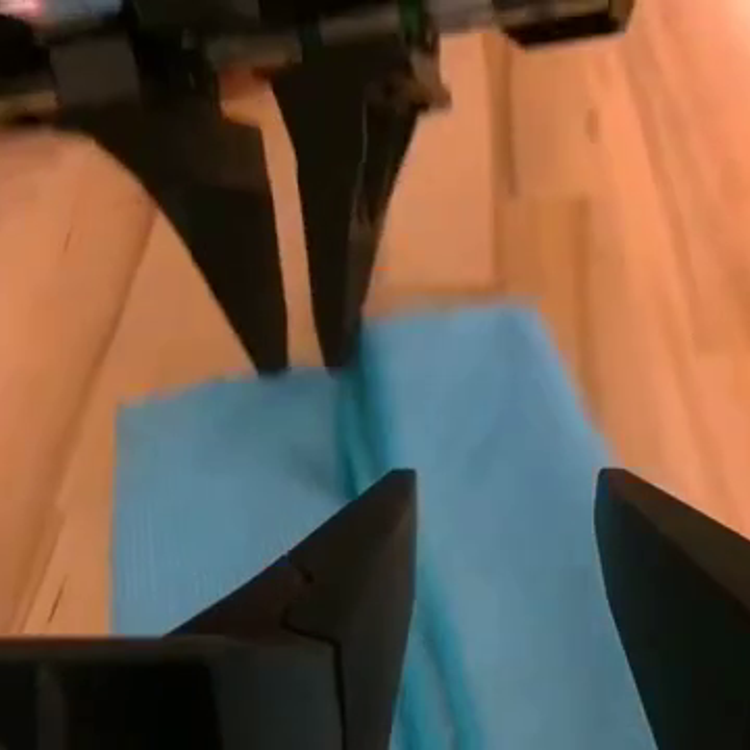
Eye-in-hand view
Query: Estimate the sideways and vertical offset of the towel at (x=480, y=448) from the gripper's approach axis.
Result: 0.3cm to the left and 3.8cm down
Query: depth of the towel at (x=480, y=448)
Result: Approximately 20.9cm
